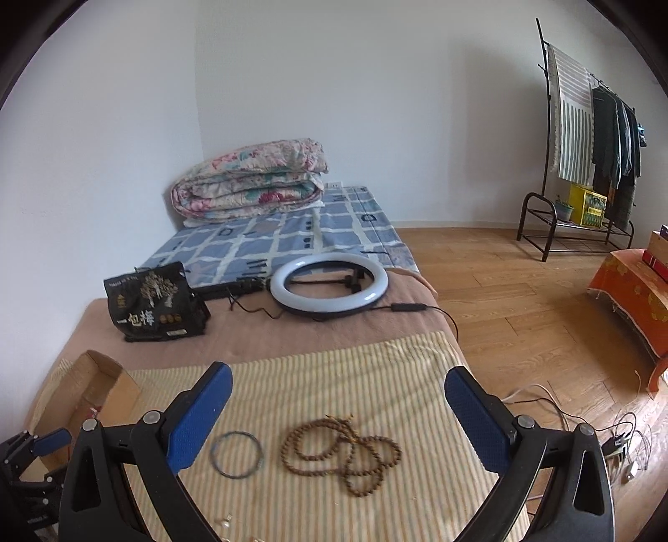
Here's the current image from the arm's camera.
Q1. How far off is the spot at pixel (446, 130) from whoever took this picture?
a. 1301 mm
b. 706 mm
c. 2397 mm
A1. a

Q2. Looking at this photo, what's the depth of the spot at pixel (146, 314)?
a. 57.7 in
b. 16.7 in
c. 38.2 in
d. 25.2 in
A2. b

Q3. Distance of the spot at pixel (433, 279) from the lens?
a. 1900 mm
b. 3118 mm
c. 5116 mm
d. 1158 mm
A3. d

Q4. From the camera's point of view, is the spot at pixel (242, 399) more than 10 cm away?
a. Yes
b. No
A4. a

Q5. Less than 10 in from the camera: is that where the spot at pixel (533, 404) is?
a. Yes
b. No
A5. b

